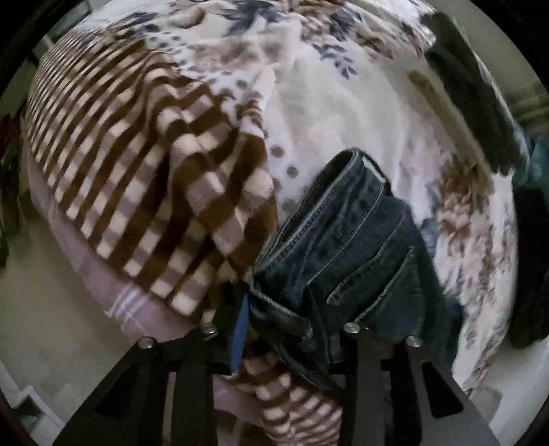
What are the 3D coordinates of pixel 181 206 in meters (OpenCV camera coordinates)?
(-0.099, -0.026, 0.202)

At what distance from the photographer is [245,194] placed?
0.221 meters

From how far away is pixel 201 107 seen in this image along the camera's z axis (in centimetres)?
22.6

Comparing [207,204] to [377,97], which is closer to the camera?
[207,204]

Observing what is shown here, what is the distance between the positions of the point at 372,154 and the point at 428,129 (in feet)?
0.685

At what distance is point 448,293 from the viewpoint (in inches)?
12.46

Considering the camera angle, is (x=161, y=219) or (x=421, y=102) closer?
(x=161, y=219)

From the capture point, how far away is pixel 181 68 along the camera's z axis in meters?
0.236

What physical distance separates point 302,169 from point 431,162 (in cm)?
29.3

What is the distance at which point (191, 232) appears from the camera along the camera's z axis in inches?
8.42

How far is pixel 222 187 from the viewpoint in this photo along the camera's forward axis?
22.5 cm

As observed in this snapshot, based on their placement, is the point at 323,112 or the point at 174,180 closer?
the point at 174,180

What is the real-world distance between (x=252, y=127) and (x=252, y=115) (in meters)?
0.020

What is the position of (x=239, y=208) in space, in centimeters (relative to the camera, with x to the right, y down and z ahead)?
(-3.9, -2.5, 22.0)

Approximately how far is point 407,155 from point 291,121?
22.5cm

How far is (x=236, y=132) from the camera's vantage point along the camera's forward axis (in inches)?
9.39

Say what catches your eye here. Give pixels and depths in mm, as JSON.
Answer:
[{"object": "white floral bedspread", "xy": [336, 102], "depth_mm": 292}]

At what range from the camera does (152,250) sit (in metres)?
0.204
